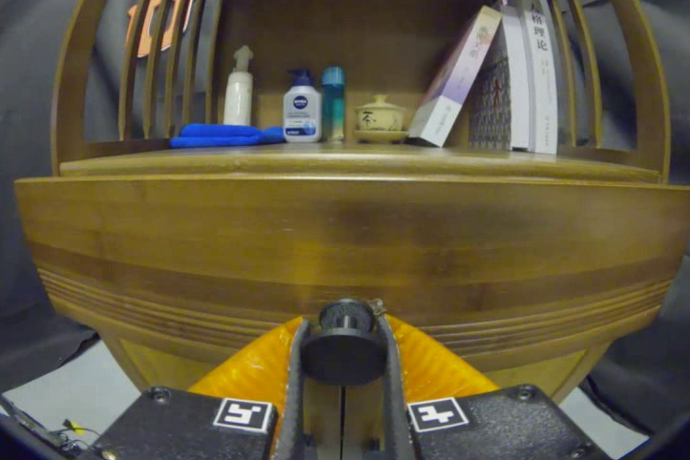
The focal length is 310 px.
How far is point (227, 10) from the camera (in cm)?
45.2
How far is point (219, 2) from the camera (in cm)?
42.7
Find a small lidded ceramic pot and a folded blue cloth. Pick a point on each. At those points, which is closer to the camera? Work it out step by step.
Small lidded ceramic pot: at (379, 117), depth ≈ 42.3 cm
Folded blue cloth: at (223, 134), depth ≈ 37.6 cm
Comparison: 37.6 < 42.3
Closer to the camera: folded blue cloth
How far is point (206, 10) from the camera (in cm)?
42.5
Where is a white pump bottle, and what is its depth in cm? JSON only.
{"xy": [238, 90], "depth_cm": 45.0}
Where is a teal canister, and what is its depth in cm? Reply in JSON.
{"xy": [333, 100], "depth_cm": 46.6}
